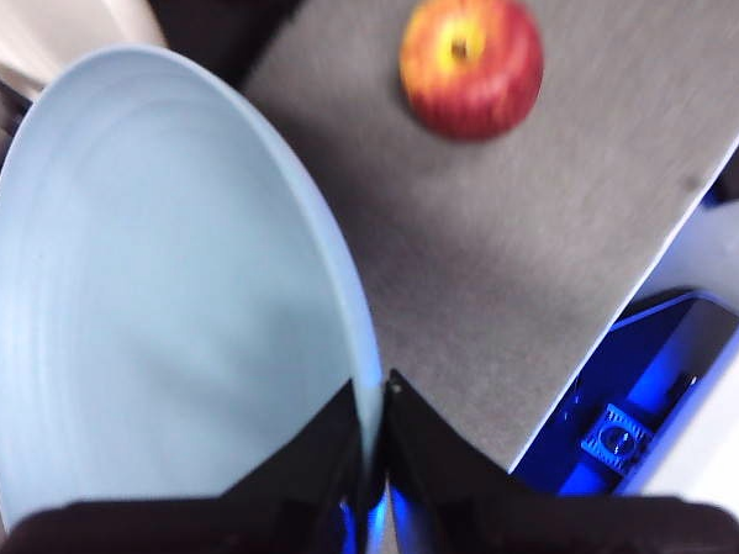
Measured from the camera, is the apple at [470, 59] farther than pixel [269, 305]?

Yep.

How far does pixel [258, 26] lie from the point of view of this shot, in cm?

It's about 34.7 cm away.

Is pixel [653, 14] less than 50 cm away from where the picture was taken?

Yep.

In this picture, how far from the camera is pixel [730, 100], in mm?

Pixel [730, 100] sits about 294 mm away.

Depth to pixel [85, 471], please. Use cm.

Its depth is about 21.7 cm.

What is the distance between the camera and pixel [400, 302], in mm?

313 mm, roughly.

